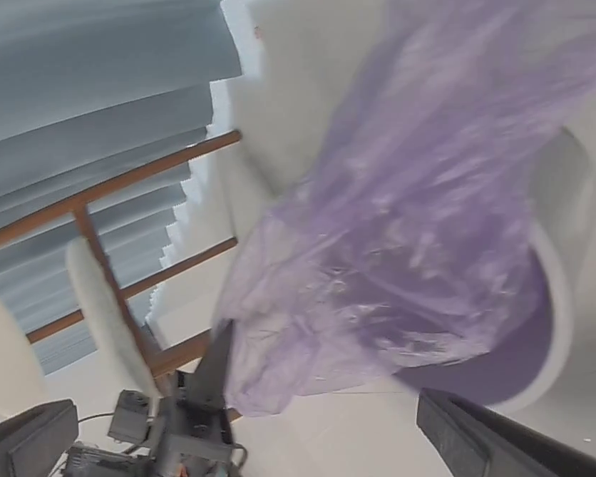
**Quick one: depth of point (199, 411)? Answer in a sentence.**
Its depth is about 284 millimetres.

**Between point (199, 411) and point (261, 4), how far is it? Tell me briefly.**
Roughly 598 millimetres.

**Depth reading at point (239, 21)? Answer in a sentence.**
I'd estimate 603 millimetres.

